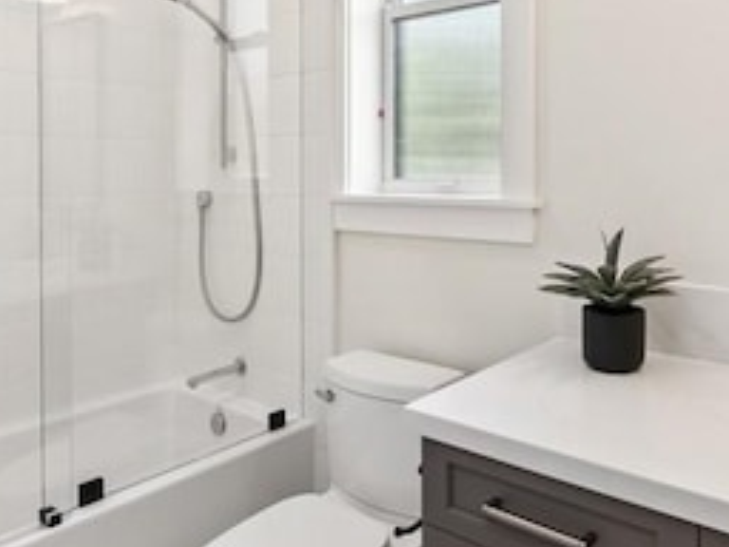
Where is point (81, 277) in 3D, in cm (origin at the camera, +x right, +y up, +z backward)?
(-77, 2, -212)

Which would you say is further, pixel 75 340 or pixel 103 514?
pixel 75 340

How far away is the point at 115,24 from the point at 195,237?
70 centimetres

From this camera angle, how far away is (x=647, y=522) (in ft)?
2.77

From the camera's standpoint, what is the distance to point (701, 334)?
1.26 meters

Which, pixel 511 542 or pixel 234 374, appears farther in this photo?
pixel 234 374

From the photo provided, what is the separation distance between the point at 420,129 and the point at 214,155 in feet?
2.27

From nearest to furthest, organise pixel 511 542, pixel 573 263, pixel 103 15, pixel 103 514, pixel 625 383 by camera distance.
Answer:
pixel 511 542 → pixel 625 383 → pixel 573 263 → pixel 103 514 → pixel 103 15

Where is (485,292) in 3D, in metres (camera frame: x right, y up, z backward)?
(0.32, -0.03, -1.64)

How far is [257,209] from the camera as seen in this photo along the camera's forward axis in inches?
87.6

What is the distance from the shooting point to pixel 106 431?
6.62 ft

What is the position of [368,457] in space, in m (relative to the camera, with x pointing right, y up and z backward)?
(0.04, -0.42, -1.70)

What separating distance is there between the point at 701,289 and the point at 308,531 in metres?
0.98

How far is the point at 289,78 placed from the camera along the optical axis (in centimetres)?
210

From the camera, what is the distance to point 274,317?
2.23 m

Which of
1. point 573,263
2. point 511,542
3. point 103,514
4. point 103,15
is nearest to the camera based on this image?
point 511,542

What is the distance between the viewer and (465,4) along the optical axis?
1.74 m

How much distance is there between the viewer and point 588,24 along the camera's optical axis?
4.44 ft

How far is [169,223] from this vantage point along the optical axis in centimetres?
223

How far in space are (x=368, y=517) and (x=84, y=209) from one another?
1.19 m

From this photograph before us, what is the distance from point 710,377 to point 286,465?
130 centimetres

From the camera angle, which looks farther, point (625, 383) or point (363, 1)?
point (363, 1)

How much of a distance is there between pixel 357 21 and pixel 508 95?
2.08 feet
